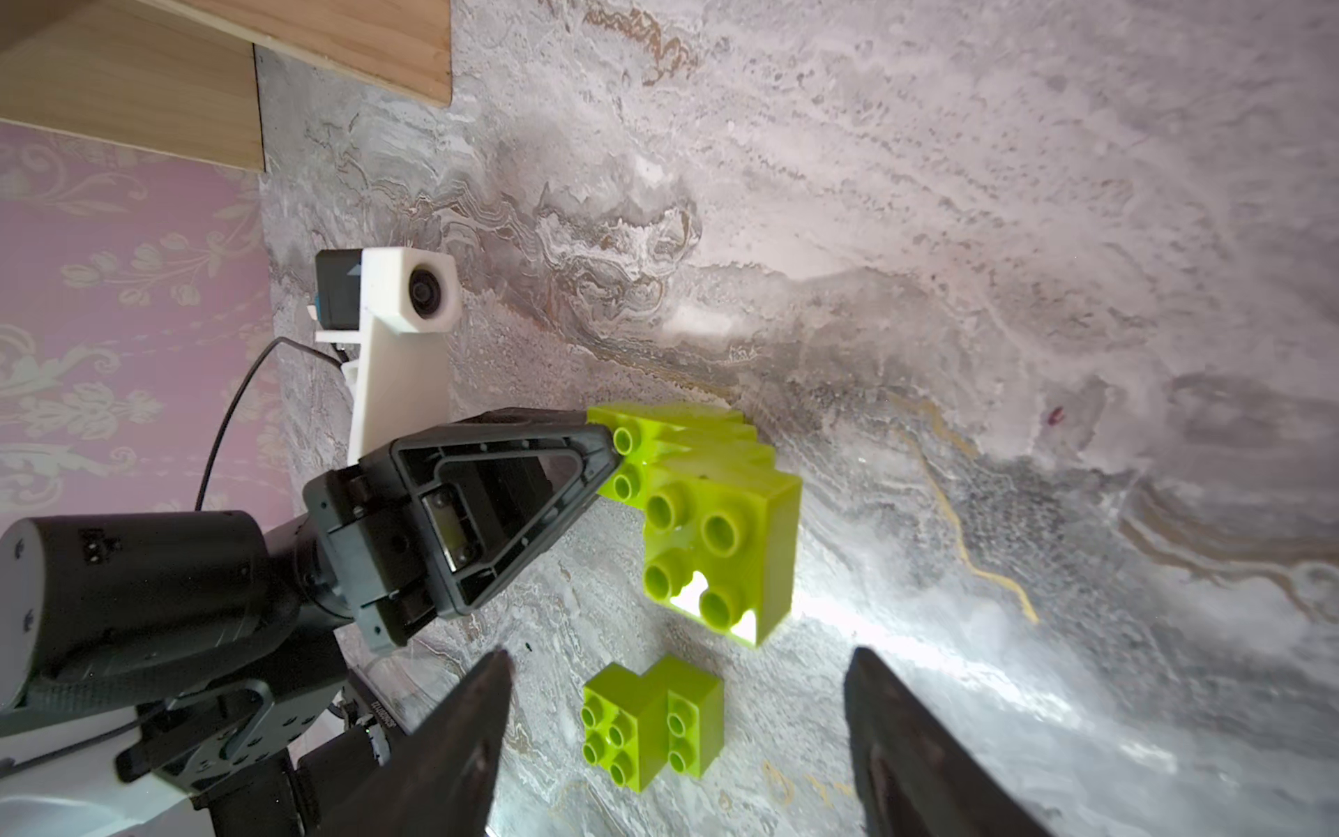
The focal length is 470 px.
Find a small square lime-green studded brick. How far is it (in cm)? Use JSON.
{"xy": [625, 745], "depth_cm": 18.7}
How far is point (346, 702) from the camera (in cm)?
51.4
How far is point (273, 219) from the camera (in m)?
0.511
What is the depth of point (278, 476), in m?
0.612
